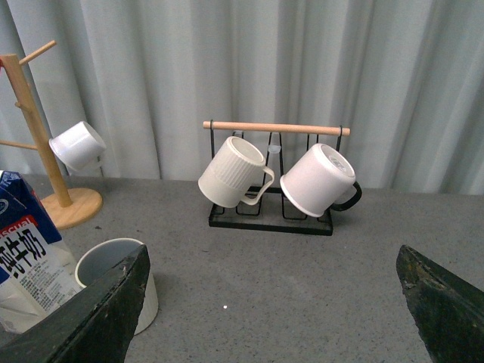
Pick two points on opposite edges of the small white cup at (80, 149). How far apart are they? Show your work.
Physical span ≈ 7.8 cm
Edge pixels: (62, 161), (100, 138)
Apparent span = sqrt((100 - 62)^2 + (161 - 138)^2) = 44 px
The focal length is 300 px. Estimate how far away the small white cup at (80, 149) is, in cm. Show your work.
Depth = focal length * physical span / apparent span = 300 * 7.8 / 44 = 53.2 cm
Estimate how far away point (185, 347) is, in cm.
36.0
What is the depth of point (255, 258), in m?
0.490
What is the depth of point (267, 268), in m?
0.471
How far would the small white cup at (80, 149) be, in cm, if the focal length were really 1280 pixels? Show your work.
Depth = focal length * physical span / apparent span = 1280 * 7.8 / 44 = 226.9 cm
